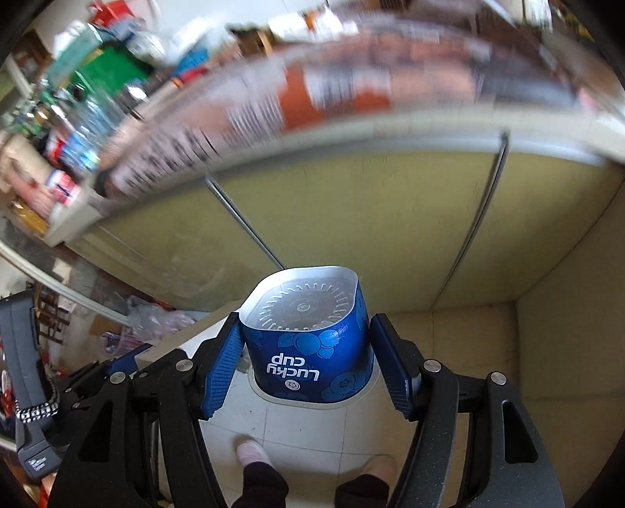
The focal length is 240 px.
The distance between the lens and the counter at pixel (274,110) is 14 centimeters.
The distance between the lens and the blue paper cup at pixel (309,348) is 9 centimeters.
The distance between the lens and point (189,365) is 7 centimeters.
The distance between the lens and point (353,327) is 10 centimeters.
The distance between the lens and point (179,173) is 20 centimeters.
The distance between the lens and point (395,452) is 54 centimeters.
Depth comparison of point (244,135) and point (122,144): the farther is point (122,144).
